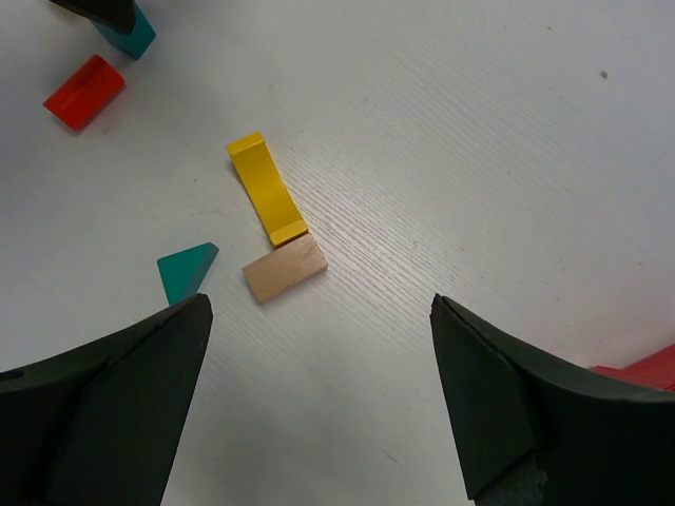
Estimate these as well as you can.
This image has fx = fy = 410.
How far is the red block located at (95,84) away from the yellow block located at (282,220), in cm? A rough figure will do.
16 cm.
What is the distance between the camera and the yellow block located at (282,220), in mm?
267 mm.
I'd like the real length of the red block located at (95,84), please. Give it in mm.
49 mm.
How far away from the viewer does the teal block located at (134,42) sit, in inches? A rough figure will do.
11 in.
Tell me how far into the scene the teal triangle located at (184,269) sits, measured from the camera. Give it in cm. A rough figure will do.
26 cm.
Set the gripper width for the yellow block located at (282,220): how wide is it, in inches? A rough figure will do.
1 in.
